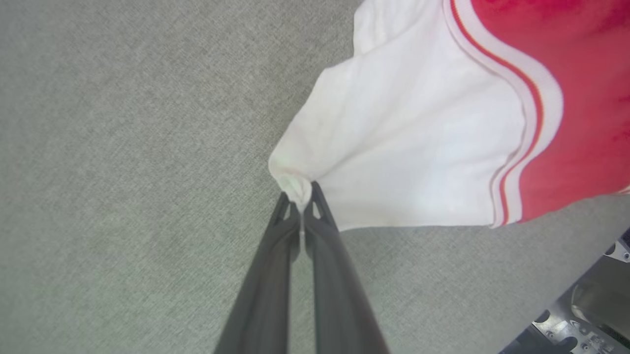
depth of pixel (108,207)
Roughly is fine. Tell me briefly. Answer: Pixel (108,207) sits about 144 mm away.
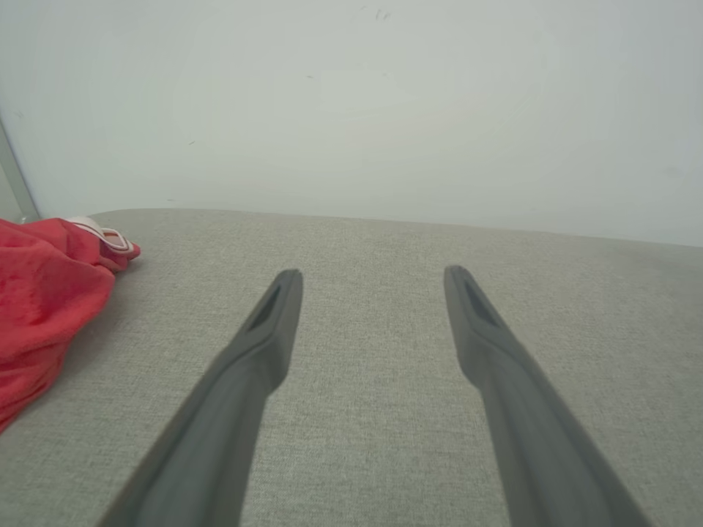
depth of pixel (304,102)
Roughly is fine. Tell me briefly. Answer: Pixel (304,102) sits about 591 mm away.
